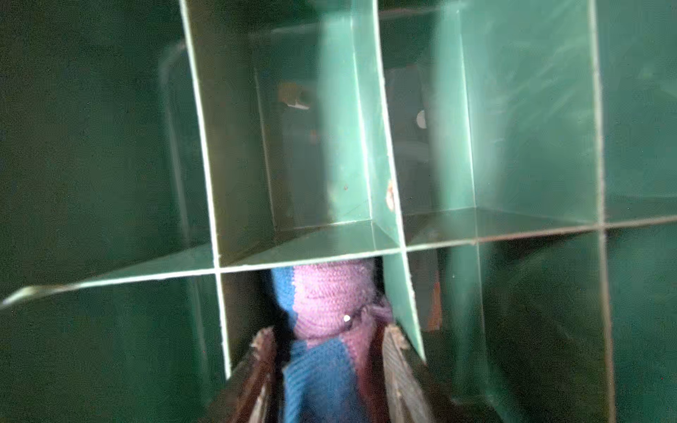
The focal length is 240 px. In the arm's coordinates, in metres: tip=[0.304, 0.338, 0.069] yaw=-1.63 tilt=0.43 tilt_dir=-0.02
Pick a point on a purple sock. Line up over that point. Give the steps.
Purple sock: at (330, 300)
Going straight down, the gripper lands at: (328, 340)
Gap right in the image: about 0.001 m
Gap up in the image: about 0.015 m
Image right, in the arm's axes = (cos(yaw), sin(yaw)) = (cos(-1.63), sin(-1.63)) = (-0.059, -0.998)
Image up, in the arm's axes = (-sin(yaw), cos(yaw)) = (0.998, -0.059)
Move = gap right * image right + gap up * image up = 0.001 * (-0.059, -0.998) + 0.015 * (0.998, -0.059) = (0.015, -0.002) m
Goal = tip + move = (0.304, 0.338) + (0.015, -0.002) = (0.319, 0.336) m
Length of the move = sqrt(0.015^2 + (-0.002)^2) = 0.015 m
Lined up before the move (within 0.02 m)? 0.015 < 0.02, so yes
